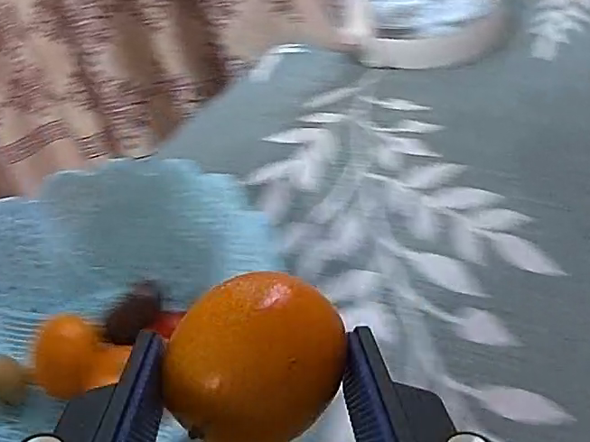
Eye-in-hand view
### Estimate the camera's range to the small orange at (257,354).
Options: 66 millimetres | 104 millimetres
104 millimetres

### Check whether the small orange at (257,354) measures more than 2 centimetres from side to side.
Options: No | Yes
Yes

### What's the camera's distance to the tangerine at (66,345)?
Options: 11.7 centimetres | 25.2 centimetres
25.2 centimetres

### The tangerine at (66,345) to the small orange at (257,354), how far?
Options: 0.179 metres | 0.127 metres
0.179 metres

